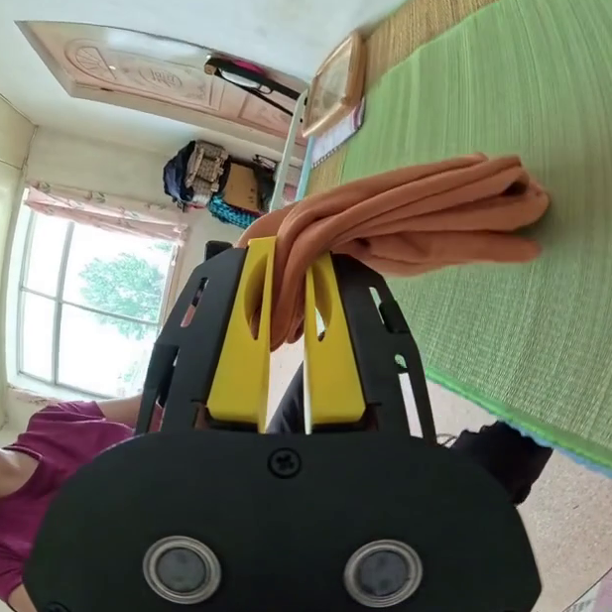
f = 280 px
Query: depth from camera for point (147, 221)
Measure in m.
Result: 2.62 metres
Query: Depth of point (171, 85) from the viewer (m)?
Result: 1.26 metres
Query: what is the distance from camera to point (108, 243) minus the distance to point (219, 90)
Measure in m.
Result: 1.45 metres
Query: At what distance from the camera does point (400, 71) appear (m)?
Result: 0.53 metres
Query: Who's closer to the camera, point (172, 285) or point (352, 88)?
Result: point (352, 88)
